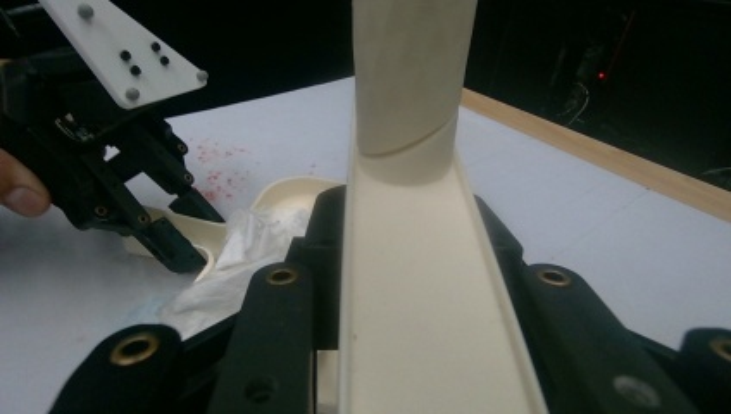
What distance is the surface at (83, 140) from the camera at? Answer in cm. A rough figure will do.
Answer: 19 cm
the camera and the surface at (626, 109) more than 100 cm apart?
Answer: yes
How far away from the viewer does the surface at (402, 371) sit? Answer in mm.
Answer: 60 mm
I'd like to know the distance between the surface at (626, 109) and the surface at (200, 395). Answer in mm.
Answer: 2008 mm
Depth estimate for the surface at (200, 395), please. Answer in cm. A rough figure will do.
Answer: 6 cm
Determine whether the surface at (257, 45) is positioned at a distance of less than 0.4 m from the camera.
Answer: no
